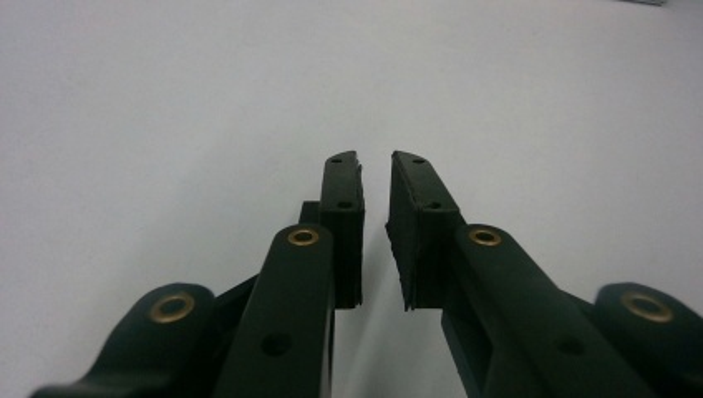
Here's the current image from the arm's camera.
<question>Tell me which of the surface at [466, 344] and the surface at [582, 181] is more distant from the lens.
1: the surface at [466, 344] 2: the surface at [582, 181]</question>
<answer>2</answer>
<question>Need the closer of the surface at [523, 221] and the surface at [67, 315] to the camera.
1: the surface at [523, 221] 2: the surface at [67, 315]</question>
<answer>2</answer>
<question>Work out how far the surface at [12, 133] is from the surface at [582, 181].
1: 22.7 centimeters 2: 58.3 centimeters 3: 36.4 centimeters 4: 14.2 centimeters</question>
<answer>1</answer>
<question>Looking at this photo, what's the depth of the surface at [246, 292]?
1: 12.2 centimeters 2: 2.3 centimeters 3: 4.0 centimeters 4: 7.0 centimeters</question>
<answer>4</answer>
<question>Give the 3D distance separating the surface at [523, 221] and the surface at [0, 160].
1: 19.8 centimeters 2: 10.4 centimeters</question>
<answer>1</answer>
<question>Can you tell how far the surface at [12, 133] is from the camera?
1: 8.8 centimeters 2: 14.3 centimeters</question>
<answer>2</answer>
